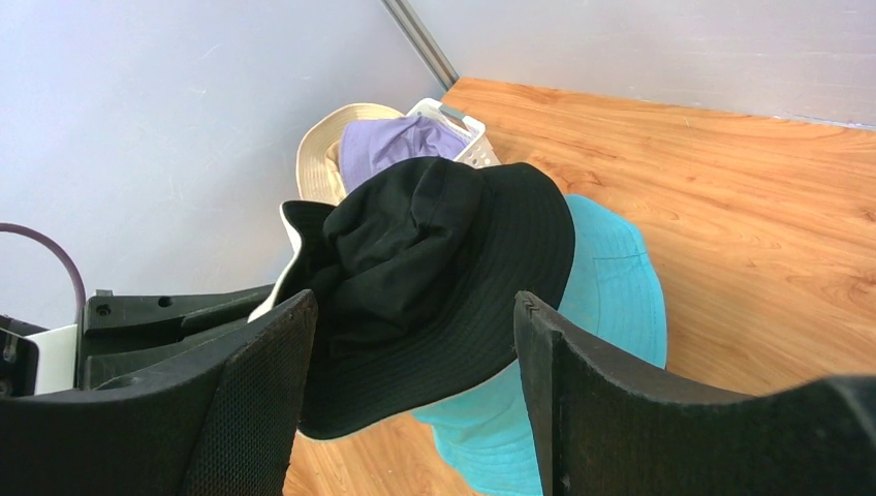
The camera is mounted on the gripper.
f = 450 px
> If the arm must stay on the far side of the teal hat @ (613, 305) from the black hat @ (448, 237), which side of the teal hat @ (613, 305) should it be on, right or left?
right
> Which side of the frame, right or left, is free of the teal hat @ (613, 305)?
left
